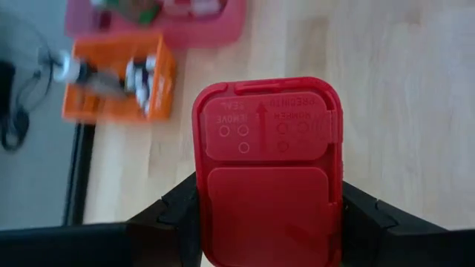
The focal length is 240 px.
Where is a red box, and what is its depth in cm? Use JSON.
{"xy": [268, 122], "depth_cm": 7.2}
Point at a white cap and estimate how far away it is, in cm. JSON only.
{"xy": [67, 71], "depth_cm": 28.0}
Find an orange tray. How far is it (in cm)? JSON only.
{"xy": [87, 107], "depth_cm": 35.2}
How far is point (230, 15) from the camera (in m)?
0.28
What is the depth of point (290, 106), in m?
0.07
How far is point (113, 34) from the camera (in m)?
0.31
